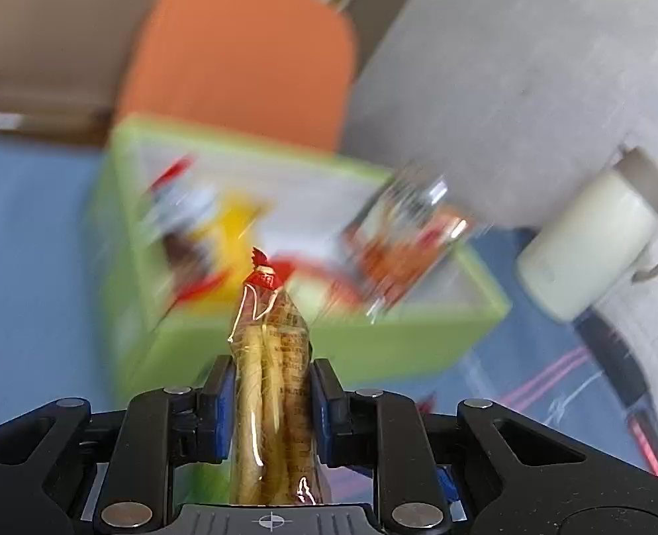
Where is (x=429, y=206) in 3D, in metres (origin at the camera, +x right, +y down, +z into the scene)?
(0.084, -0.049, 0.399)

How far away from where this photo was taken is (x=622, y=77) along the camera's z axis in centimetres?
67.3

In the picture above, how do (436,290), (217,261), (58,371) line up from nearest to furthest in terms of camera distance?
(58,371) < (217,261) < (436,290)

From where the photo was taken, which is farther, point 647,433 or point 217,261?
point 647,433

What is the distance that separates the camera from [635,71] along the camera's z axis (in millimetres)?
654

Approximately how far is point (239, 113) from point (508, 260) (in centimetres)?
45.0

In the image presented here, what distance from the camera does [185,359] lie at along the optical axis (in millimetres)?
229

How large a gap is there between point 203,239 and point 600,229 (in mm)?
534

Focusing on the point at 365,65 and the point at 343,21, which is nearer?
the point at 343,21

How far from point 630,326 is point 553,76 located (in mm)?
448

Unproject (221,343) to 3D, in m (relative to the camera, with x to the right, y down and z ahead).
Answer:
(-0.051, 0.037, 0.229)

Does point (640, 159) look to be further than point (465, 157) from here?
No

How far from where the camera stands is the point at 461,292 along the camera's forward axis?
409 mm

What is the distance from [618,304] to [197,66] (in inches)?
28.50

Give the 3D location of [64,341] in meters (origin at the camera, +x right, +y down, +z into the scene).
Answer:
(-0.153, 0.044, 0.255)

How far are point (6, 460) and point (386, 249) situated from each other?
0.369 m

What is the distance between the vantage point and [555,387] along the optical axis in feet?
1.717

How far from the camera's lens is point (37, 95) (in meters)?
0.618

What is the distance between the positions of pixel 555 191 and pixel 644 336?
0.289 m

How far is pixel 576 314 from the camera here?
0.670 m

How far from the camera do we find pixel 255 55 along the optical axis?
65.4cm

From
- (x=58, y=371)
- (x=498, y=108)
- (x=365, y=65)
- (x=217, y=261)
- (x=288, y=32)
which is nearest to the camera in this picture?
(x=58, y=371)

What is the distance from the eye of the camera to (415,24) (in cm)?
103.0
